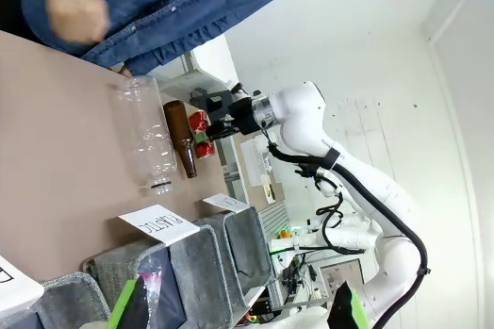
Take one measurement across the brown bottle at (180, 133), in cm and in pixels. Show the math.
True size ≈ 20.1 cm
Edges: (172, 101), (191, 177)
Apparent size = √((191 - 172)² + (177 - 101)²) = 78 px
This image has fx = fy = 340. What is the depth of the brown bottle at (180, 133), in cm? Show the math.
Depth = focal length × true size / apparent size = 340 × 20.1 / 78 = 87.6 cm
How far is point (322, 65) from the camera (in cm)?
325.7
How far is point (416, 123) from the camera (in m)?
2.97
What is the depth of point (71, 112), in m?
0.52
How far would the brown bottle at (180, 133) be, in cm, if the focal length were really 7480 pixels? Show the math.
Depth = focal length × true size / apparent size = 7480 × 20.1 / 78 = 1927.5 cm
